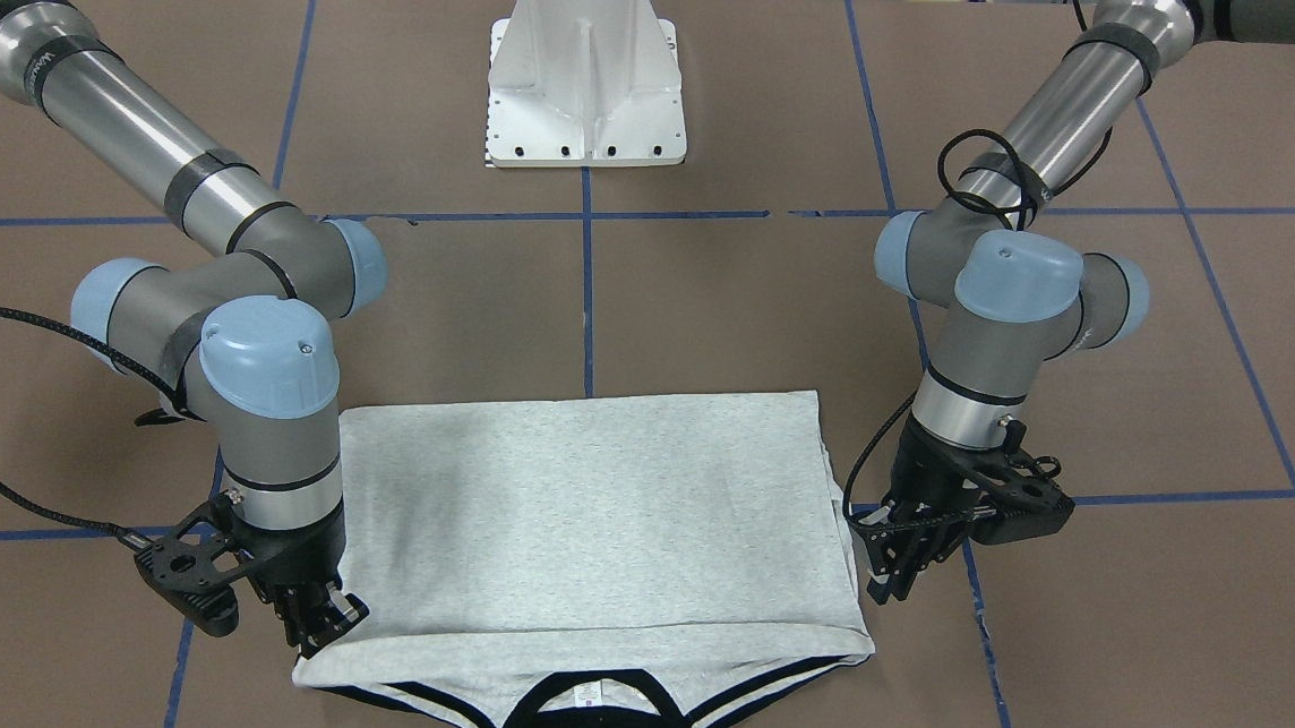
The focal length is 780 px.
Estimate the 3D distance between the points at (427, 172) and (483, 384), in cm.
32.1
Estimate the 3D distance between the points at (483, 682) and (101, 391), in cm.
54.7
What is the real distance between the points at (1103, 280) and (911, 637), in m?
0.394
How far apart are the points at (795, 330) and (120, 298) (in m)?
0.685
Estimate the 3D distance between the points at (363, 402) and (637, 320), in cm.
32.8
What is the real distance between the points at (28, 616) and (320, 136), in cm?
64.5
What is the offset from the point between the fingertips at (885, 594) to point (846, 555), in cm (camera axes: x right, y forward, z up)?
-1.3, 9.1, 2.0
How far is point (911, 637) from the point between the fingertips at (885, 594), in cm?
11.2
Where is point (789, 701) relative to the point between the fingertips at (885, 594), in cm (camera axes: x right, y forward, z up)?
-8.0, 4.6, -11.4
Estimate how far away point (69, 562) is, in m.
0.792
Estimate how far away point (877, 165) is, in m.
1.062
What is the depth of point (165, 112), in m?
0.638
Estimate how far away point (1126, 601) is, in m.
0.820
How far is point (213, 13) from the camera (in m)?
1.122
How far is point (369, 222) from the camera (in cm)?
97.9
